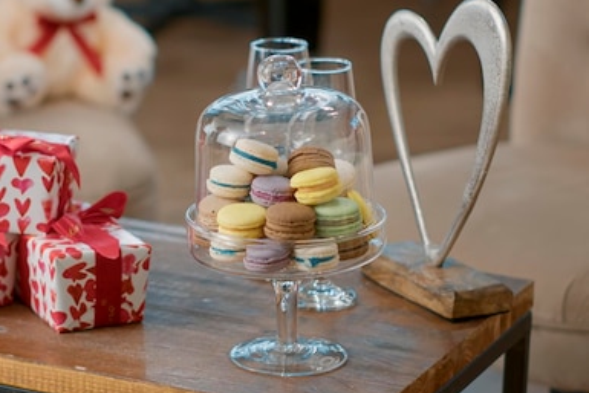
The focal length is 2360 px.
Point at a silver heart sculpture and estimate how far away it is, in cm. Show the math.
Position in the image: (496, 94)
Edges: (441, 265), (462, 2)
Span in pixels = √((462 - 441)² + (265 - 2)²) = 264 px
Real span ≈ 25.2 cm
Distance = focal length × real span / span in pixels = 2360 × 25.2 / 264 = 225.3 cm
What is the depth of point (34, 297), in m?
2.30
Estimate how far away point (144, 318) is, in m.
2.29
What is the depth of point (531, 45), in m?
3.05
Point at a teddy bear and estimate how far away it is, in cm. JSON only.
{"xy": [58, 23], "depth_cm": 327.0}
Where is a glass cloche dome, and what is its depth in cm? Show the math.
Position in the image: (285, 179)
Edges: (282, 55), (285, 277)
Span in pixels = √((285 - 282)² + (277 - 55)²) = 222 px
Real span ≈ 20.1 cm
Distance = focal length × real span / span in pixels = 2360 × 20.1 / 222 = 213.7 cm
